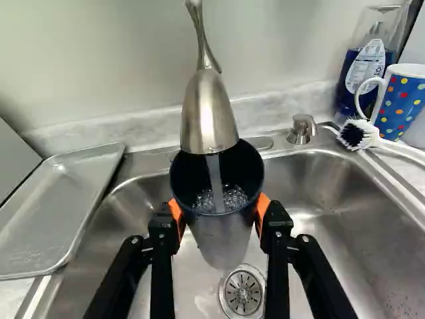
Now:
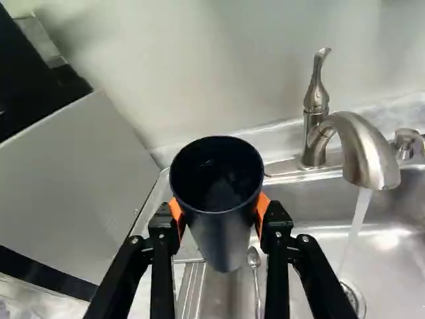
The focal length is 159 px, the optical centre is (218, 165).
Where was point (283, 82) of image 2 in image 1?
[185, 55]
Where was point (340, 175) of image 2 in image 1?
hidden
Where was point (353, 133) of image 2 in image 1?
[195, 85]
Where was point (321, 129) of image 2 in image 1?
hidden
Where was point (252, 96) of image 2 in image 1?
[151, 67]
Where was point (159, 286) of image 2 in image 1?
on the gripper
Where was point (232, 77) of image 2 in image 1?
[120, 39]
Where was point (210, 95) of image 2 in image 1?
[95, 61]
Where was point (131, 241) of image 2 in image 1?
on the gripper
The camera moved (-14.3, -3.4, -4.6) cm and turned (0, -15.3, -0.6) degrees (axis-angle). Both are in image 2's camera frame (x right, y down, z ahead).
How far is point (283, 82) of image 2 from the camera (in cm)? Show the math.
In image 1: (185, 55)
Lens distortion: small
Corrected for the turn = (185, 55) rotated by (0, 15.3, 0.6) degrees = (229, 57)
Parallax in x = 229 - 283 = -54 px
Pixels from centre = 229 - 218 = 11 px
Depth = (focal length × move right - pixels from centre × move ahead) / parallax = (159 × (-14.3) - 11 × (-4.6)) / (-54) = (-2273.7 - (-50.6)) / (-54) = -2223.1 / (-54) = 41.2 cm
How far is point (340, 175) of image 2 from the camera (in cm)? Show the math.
In image 1: hidden, so can't triangulate
Depth ≈ 38.8 cm
